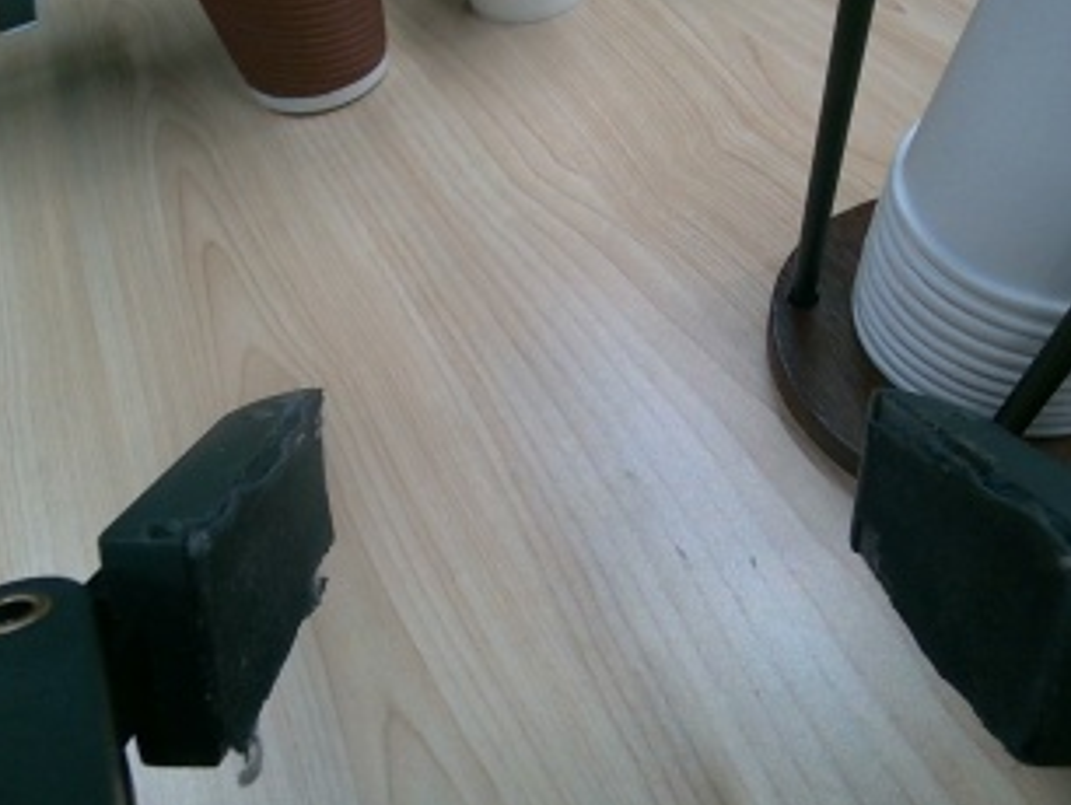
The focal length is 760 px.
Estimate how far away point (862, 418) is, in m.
0.19
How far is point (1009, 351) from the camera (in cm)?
16.1
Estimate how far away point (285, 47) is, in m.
0.29
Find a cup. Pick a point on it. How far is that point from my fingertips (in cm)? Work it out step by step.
Where the fingertips would meet: pixel (590, 439), depth ~ 11.2 cm
Cup: pixel (299, 22), depth ~ 28.0 cm
Forward = object depth - fingertip depth = 28.0 - 11.2 = 16.8 cm
Right of the fingertips ~ -9.4 cm
Down from the fingertips ~ -14.4 cm
Total distance = sqrt(forward**2 + right**2 + down**2) = sqrt(16.8**2 + (-9.4)**2 + (-14.4)**2) = 24.0 cm
